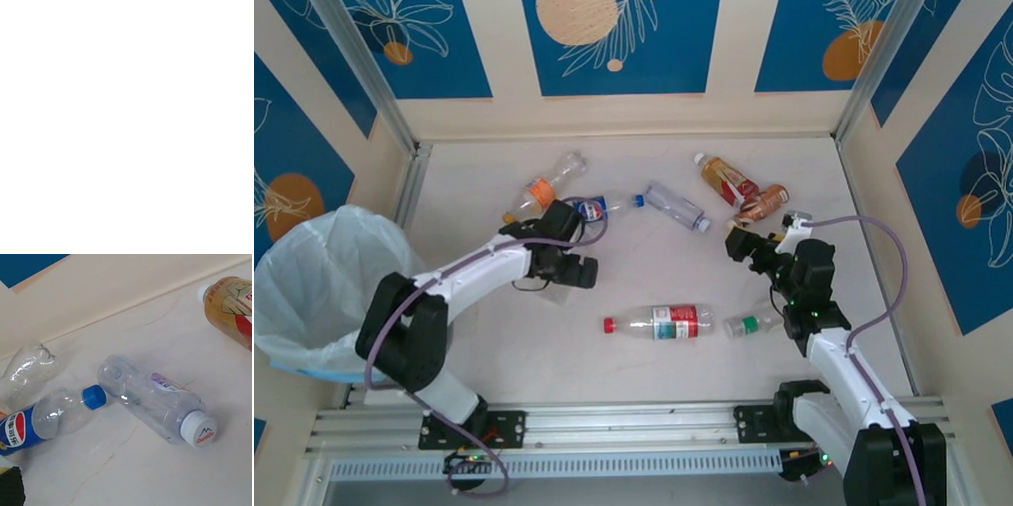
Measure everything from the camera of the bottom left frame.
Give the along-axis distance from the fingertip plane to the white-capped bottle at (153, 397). 198 mm
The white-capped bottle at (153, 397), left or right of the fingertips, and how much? left by 16 mm
